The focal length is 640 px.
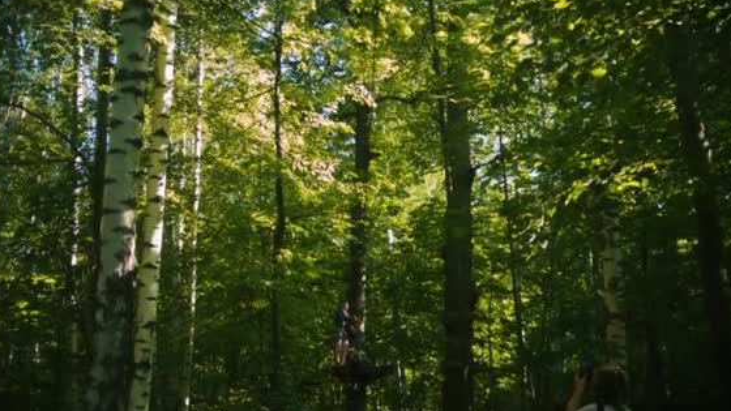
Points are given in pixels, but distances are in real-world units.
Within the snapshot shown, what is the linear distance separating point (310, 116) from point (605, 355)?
24.1 ft

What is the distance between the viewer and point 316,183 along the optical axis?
10.8m

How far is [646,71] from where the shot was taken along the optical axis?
556cm

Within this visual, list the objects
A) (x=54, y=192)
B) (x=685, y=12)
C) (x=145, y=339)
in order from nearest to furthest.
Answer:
(x=685, y=12) → (x=145, y=339) → (x=54, y=192)

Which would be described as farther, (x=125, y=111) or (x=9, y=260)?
(x=9, y=260)

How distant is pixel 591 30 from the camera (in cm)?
637

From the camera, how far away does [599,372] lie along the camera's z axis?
3.99 meters

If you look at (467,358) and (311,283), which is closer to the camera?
(467,358)

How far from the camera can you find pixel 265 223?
36.3 ft

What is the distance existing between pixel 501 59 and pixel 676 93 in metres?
5.00

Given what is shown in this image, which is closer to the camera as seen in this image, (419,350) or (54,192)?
(54,192)

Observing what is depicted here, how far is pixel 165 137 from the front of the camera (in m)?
7.62

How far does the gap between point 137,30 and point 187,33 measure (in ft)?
17.5

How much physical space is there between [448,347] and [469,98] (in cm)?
464

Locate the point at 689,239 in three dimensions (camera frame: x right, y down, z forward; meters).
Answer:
(5.36, 0.56, 10.56)

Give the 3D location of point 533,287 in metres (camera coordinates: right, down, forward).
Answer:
(5.38, 2.64, 20.48)

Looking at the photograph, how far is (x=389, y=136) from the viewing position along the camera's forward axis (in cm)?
1606

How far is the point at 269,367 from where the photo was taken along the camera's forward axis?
33.8 ft

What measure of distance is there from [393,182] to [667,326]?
636cm

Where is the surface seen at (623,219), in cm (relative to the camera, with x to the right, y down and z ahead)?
(403, 22, 998)

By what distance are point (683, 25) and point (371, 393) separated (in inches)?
762

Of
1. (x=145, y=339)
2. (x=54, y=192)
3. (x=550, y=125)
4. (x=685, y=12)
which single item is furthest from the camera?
(x=550, y=125)

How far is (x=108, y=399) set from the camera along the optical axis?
5.25 m
